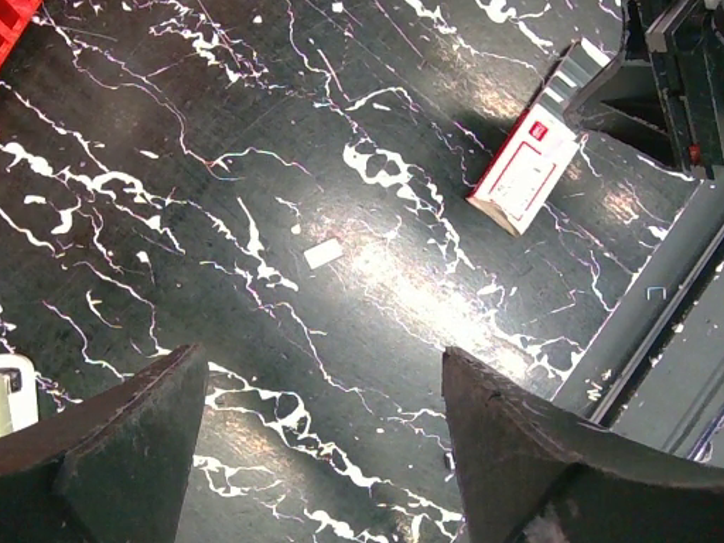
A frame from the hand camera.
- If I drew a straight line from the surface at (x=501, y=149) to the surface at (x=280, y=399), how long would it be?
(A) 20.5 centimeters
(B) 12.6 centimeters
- A
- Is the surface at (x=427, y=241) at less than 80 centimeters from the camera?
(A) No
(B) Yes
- B
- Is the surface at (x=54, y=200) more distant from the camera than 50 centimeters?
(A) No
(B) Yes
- A
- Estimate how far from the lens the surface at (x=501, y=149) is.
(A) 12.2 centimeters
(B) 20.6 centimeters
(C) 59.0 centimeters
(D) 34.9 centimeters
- D
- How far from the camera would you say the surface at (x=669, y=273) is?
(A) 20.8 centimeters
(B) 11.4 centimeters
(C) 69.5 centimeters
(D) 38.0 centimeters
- D
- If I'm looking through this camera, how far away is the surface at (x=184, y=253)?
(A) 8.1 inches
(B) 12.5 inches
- B
